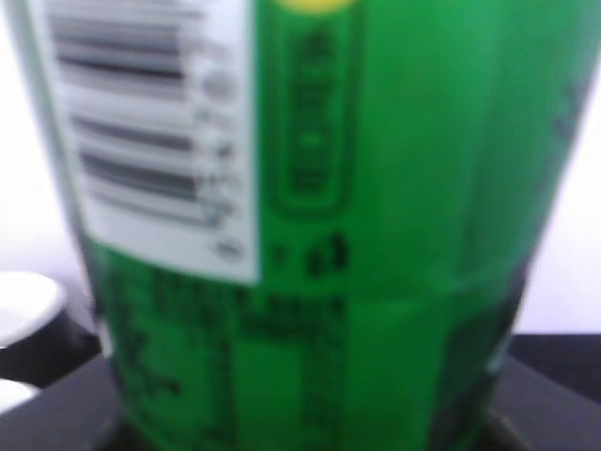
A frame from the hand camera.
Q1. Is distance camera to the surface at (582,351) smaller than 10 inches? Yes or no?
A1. No.

